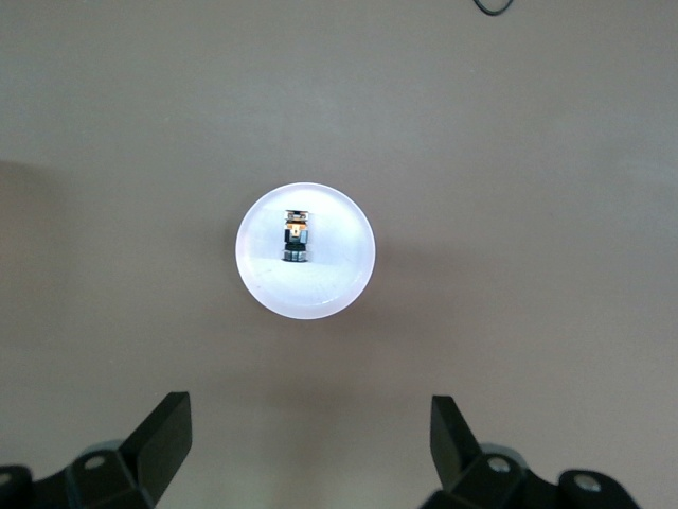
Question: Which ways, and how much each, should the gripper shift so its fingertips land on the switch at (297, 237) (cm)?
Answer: left 4.3 cm, up 4.2 cm, forward 37.0 cm

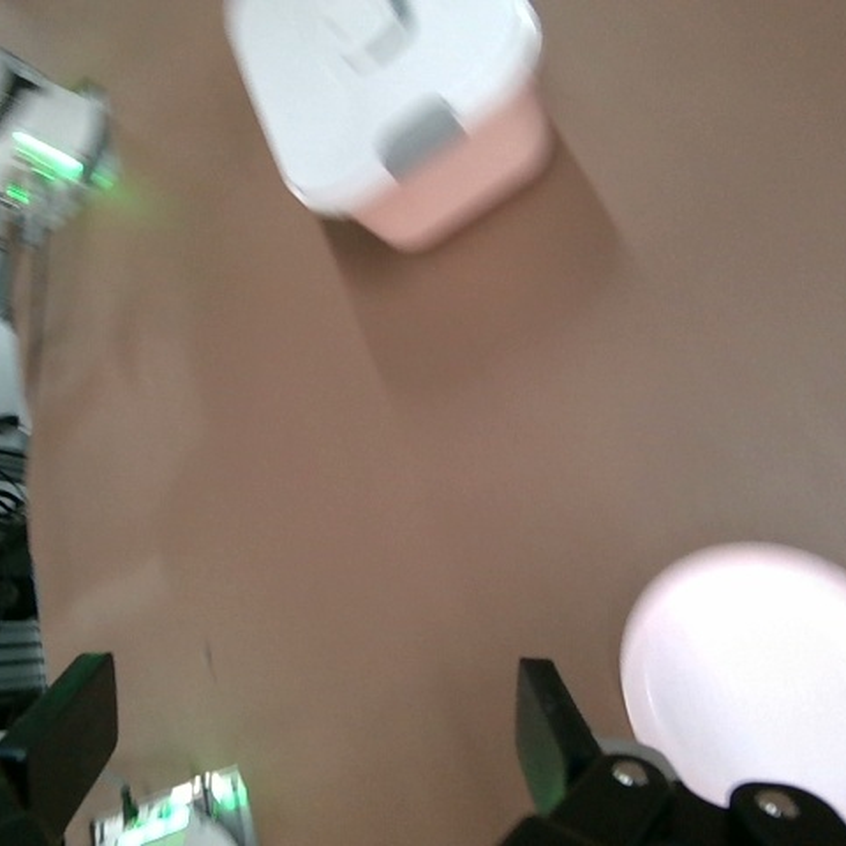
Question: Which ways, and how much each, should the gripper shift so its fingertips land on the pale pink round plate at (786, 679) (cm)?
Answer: right 29.9 cm, down 14.7 cm, forward 28.0 cm

